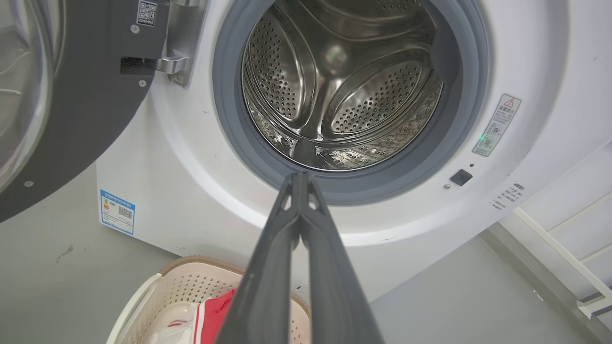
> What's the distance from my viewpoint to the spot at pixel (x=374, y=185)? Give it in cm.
The camera is 38.9 centimeters from the spot at pixel (x=374, y=185).
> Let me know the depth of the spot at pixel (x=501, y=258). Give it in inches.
Its depth is about 50.0 inches.
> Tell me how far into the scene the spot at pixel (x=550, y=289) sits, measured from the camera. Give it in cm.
Roughly 120.0 centimeters from the viewpoint.
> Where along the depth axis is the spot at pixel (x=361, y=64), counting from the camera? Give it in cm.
Maybe 63.9 centimeters.
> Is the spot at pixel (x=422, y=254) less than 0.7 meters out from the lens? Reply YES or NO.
YES
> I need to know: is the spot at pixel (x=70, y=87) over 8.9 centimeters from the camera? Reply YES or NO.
YES
